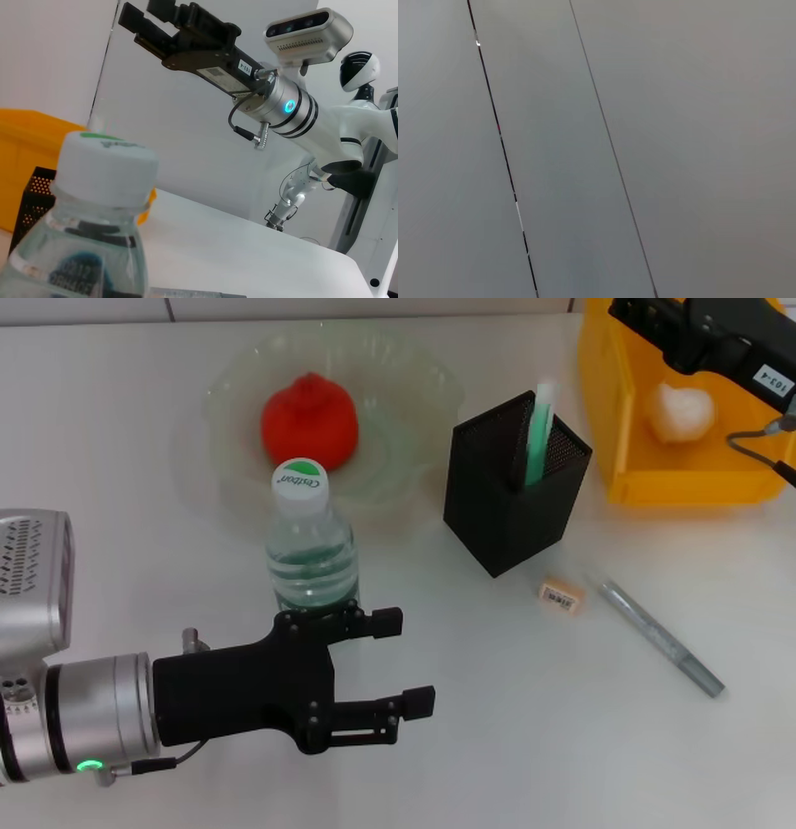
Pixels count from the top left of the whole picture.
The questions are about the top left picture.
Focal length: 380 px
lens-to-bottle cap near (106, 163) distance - 11.3 centimetres.
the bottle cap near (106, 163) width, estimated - 3.1 centimetres.
